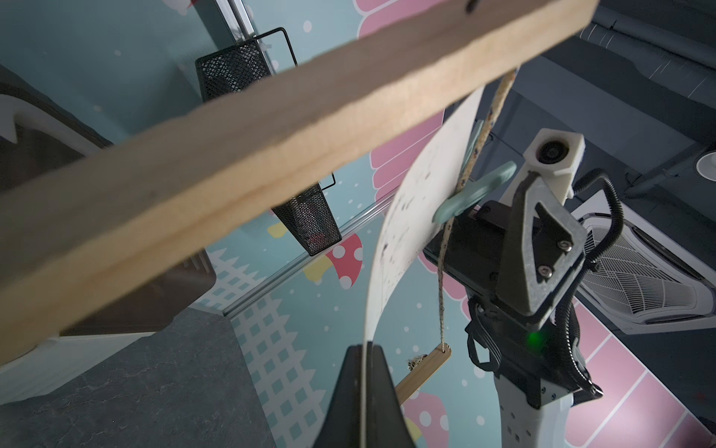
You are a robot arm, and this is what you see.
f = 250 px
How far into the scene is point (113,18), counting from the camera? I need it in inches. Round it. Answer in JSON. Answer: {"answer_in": 11}
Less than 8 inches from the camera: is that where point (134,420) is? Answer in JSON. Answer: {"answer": false}
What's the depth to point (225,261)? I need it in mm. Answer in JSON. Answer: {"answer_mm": 679}
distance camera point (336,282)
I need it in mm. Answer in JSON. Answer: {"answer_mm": 874}
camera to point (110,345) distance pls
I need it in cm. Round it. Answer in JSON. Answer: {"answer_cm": 27}
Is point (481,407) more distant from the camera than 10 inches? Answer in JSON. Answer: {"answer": true}
